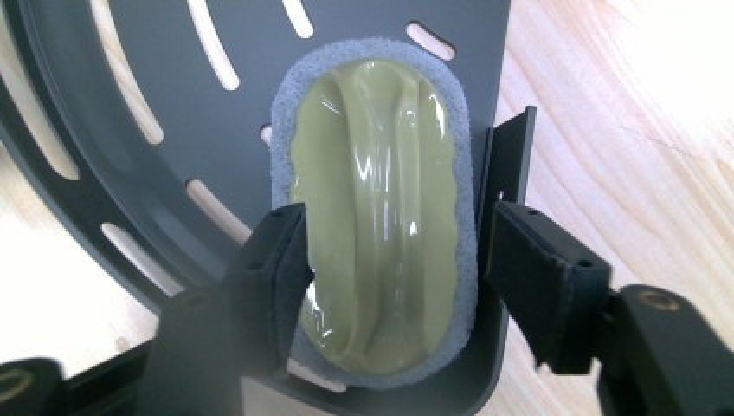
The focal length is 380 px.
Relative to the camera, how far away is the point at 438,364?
14.9cm

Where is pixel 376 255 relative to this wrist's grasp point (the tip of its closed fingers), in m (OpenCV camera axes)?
(-0.005, 0.010, 0.015)

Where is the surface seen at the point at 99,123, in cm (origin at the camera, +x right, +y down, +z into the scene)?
(-11.4, -3.6, 15.9)

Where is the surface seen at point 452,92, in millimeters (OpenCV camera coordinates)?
(34, -46, 150)

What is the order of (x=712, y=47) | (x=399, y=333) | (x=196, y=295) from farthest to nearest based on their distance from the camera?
(x=712, y=47)
(x=399, y=333)
(x=196, y=295)

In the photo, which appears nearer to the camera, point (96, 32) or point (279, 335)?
point (279, 335)

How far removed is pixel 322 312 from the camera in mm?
135

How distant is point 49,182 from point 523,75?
0.196m

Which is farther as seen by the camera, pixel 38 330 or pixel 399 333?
pixel 38 330

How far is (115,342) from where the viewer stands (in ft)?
0.539

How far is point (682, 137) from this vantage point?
7.22 inches

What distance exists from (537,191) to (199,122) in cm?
15.8

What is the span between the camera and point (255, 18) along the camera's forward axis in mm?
165

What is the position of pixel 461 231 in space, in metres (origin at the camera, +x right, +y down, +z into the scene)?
(0.037, 0.009, 0.147)

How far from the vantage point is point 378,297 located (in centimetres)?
12.8

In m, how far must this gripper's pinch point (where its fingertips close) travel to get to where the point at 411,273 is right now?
0.025

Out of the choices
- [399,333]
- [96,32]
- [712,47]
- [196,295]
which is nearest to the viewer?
[196,295]

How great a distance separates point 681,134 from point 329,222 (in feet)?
0.588

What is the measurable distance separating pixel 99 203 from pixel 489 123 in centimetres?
16.9

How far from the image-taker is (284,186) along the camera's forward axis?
14.6cm

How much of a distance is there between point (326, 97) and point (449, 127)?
1.84 inches

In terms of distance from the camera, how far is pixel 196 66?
0.537ft

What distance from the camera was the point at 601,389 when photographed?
2.65 inches

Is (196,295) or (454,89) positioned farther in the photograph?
(454,89)

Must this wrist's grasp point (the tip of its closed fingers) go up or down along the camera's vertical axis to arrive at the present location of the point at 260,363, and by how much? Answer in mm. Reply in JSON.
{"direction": "down", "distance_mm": 24}

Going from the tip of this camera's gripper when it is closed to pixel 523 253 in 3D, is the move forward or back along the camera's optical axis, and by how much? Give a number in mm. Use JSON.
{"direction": "back", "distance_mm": 29}

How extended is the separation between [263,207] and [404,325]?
0.080 meters
